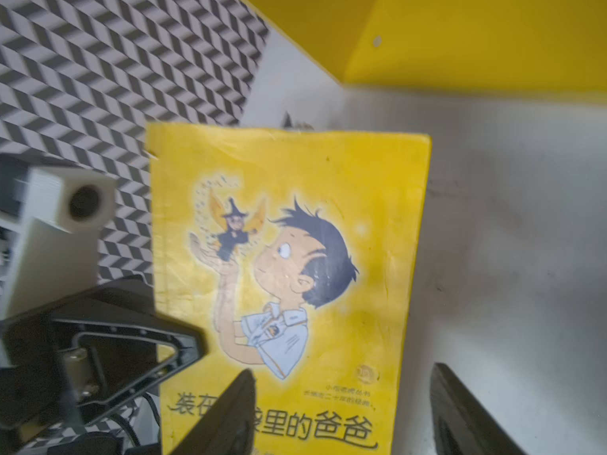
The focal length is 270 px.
Is the cover at pixel (297,251) within 1.8 inches of the gripper's line of approach?
1) Yes 2) No
1
Give the along-axis distance from the fingertip plane to the cover at pixel (297,251).
1) 1.9 inches 2) 3.3 inches
1
